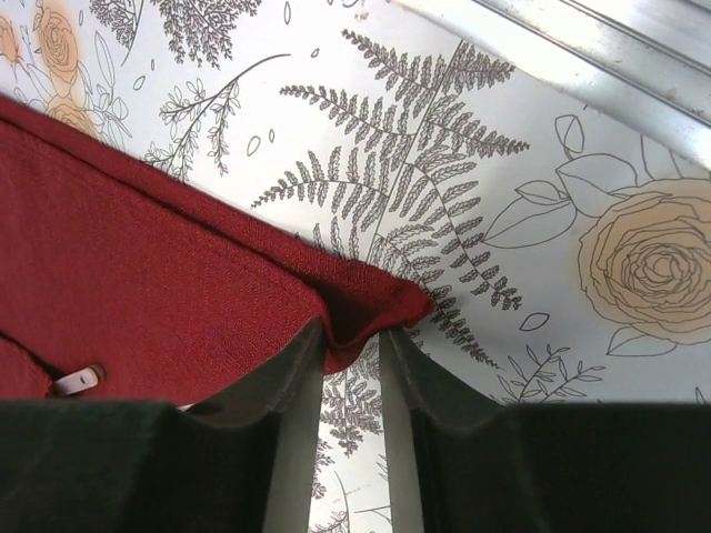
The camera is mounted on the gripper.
| point <67, 201> depth | 217 millimetres. |
| measured depth of point <250, 297> | 175 millimetres. |
| point <270, 261> depth estimate | 165 millimetres. |
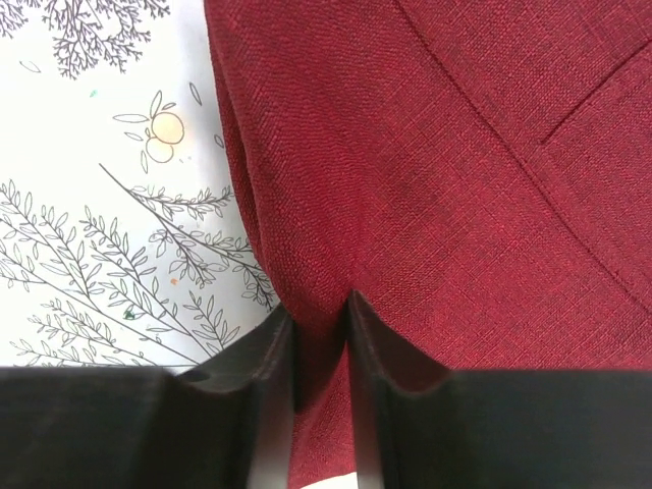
| point <440, 148> depth | 136 millimetres. |
| measured depth of point <191, 193> | 134 millimetres. |
| point <455, 66> depth estimate | 127 millimetres. |
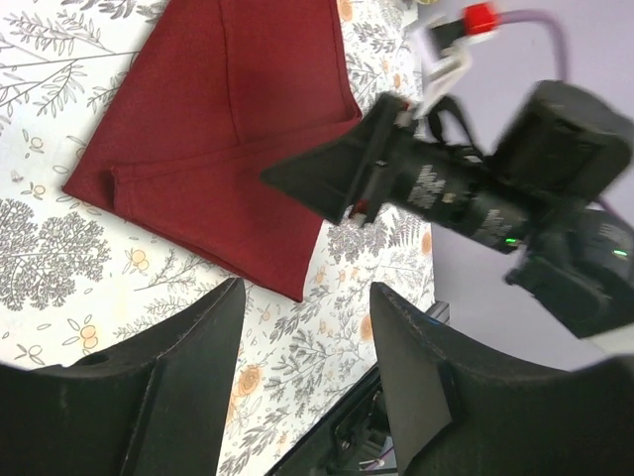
| point <159, 273> depth | 302 millimetres. |
| measured depth of point <210, 258> | 329 millimetres. |
| point <52, 273> depth estimate | 245 millimetres. |
